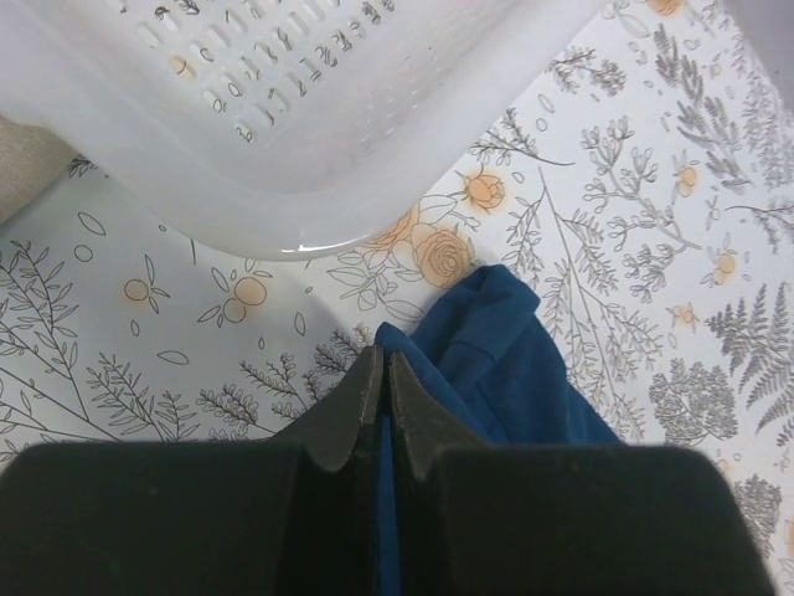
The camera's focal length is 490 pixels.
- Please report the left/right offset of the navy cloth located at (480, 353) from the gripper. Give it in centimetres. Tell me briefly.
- 4 cm to the right, approximately.
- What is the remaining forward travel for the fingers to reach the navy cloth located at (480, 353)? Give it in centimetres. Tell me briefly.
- 3 cm from the fingertips.
